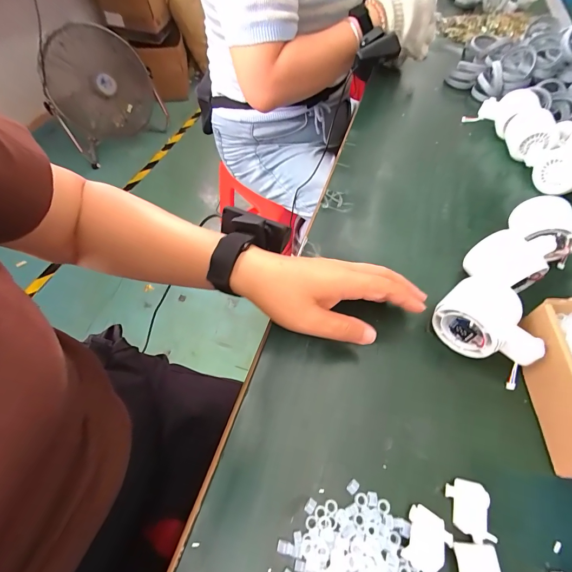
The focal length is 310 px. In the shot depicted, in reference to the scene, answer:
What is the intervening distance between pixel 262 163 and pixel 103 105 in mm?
1156

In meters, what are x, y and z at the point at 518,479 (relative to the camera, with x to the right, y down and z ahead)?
(0.183, 0.152, 0.245)

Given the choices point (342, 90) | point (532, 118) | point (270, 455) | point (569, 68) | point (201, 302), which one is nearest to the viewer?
point (270, 455)

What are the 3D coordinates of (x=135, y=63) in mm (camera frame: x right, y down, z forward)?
(-694, -1027, 1459)

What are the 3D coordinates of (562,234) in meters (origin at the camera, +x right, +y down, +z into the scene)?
(0.291, -0.054, 0.325)

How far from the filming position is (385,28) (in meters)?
0.50

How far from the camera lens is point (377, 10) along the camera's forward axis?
1.572 feet

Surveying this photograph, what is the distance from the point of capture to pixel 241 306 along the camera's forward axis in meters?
1.15

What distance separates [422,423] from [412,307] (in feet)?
0.32

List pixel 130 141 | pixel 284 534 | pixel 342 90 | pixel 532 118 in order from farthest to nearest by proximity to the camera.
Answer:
pixel 130 141 > pixel 342 90 > pixel 532 118 > pixel 284 534

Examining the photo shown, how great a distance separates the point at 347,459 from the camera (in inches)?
9.62

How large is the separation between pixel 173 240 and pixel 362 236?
226 mm

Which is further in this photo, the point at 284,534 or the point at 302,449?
the point at 302,449

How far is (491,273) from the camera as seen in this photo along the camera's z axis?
11.71 inches

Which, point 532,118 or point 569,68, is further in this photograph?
point 569,68

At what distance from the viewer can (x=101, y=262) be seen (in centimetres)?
32.5

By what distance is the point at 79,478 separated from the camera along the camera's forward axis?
27.0 centimetres

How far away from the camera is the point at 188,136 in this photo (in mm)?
1673

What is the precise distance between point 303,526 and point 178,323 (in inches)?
39.83

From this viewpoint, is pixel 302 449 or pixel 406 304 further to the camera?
pixel 406 304

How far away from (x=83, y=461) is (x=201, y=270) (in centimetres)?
19.5

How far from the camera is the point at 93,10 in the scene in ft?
5.04

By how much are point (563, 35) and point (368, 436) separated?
727 mm
